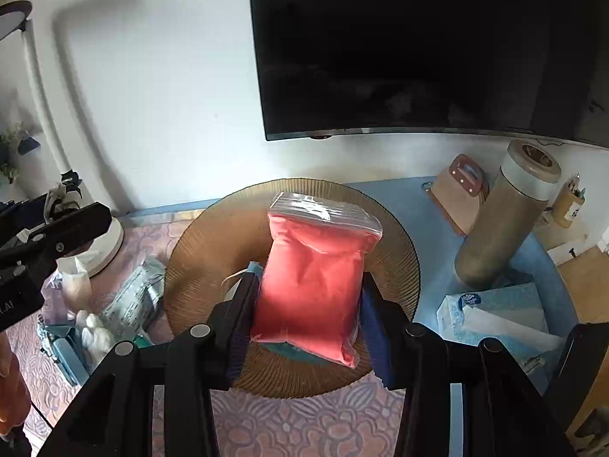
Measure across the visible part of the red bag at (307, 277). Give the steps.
Real size ~ 4.1 cm
Endpoints: (264, 269), (360, 287)
Size in the image = sqrt((360 - 264)**2 + (287 - 269)**2) = 98 px
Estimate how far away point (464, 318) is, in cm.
22.7
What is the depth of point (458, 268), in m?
0.317
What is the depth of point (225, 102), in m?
0.349
